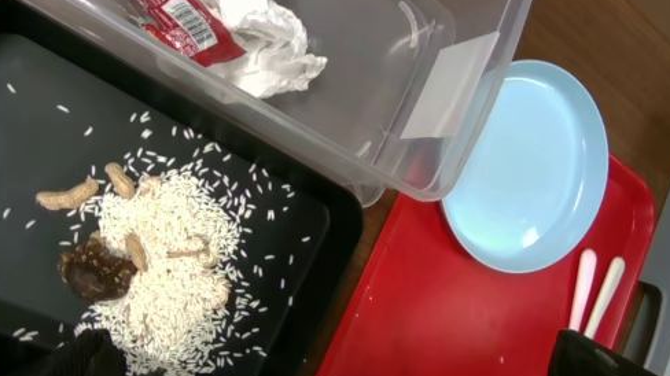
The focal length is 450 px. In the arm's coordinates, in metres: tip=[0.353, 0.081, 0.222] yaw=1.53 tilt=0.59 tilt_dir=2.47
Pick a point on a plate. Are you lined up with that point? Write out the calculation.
Plate: pixel (523, 199)
Going straight down, the gripper lands at: (212, 246)
Error right in the picture ≈ 0.285 m
Error up in the picture ≈ 0.036 m
Picture right, in the arm's axes = (cos(yaw), sin(yaw)) = (cos(1.53), sin(1.53)) = (0.041, 0.999)
Picture up, in the arm's axes = (-sin(yaw), cos(yaw)) = (-0.999, 0.041)
Move = error right × picture right + error up × picture up = 0.285 × (0.041, 0.999) + 0.036 × (-0.999, 0.041) = (-0.024, 0.286) m
New position = tip + move = (0.353, 0.081) + (-0.024, 0.286) = (0.329, 0.367) m
Length of the move = √((-0.024)² + 0.286²) = 0.287 m
Lined up (within 0.02 m)? 0.287 ≥ 0.02, so no
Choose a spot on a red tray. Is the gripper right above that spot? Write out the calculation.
Red tray: pixel (433, 373)
Going straight down, the gripper lands at: (212, 246)
Error right in the picture ≈ 0.188 m
Error up in the picture ≈ -0.116 m
Picture right, in the arm's axes = (cos(yaw), sin(yaw)) = (cos(1.53), sin(1.53)) = (0.041, 0.999)
Picture up, in the arm's axes = (-sin(yaw), cos(yaw)) = (-0.999, 0.041)
Move = error right × picture right + error up × picture up = 0.188 × (0.041, 0.999) + (-0.116) × (-0.999, 0.041) = (0.124, 0.183) m
New position = tip + move = (0.353, 0.081) + (0.124, 0.183) = (0.477, 0.264) m
Length of the move = √(0.124² + 0.183²) = 0.221 m
Lined up (within 0.02 m)? 0.221 ≥ 0.02, so no
